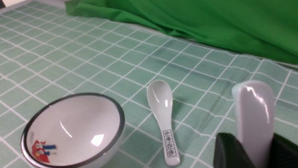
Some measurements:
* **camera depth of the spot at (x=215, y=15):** 44.8 centimeters.
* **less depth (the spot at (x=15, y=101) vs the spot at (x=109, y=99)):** The spot at (x=109, y=99).
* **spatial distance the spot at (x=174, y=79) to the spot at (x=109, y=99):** 14.1 centimeters.
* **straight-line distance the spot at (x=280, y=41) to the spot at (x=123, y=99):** 27.5 centimeters.
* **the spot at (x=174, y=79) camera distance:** 39.9 centimeters.
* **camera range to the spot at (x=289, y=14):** 36.8 centimeters.
